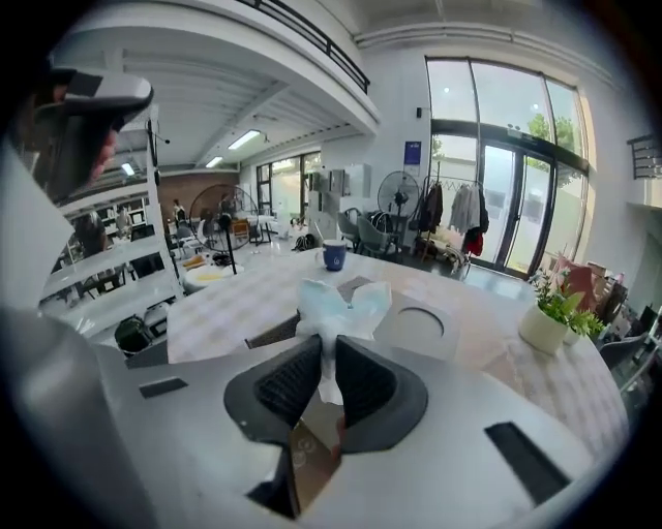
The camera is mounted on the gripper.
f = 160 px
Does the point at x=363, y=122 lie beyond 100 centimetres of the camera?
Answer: Yep.
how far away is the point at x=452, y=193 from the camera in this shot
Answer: The camera is 240.0 centimetres from the point at x=452, y=193.
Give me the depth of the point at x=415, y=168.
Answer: Depth: 248.1 centimetres.
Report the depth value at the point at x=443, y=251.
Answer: I'd estimate 246.9 centimetres.
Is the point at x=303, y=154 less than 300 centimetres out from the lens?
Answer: Nope.
